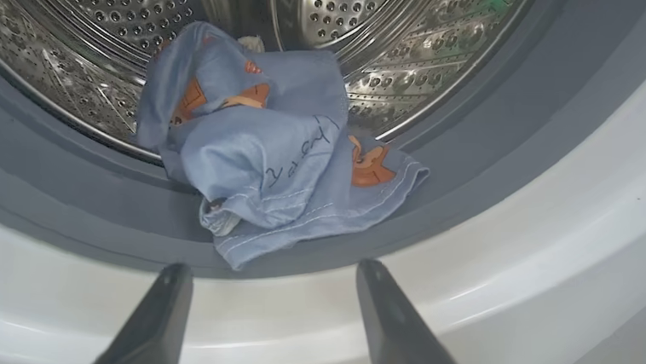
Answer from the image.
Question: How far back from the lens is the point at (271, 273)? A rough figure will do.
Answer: 224 millimetres.

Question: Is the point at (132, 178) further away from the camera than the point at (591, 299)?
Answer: Nope.

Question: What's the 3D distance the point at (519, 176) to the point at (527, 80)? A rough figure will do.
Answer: 47 millimetres.

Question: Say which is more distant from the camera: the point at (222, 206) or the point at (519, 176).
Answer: The point at (519, 176).

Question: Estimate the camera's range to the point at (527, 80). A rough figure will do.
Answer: 213 millimetres.

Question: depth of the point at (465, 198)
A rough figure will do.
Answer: 216 millimetres.

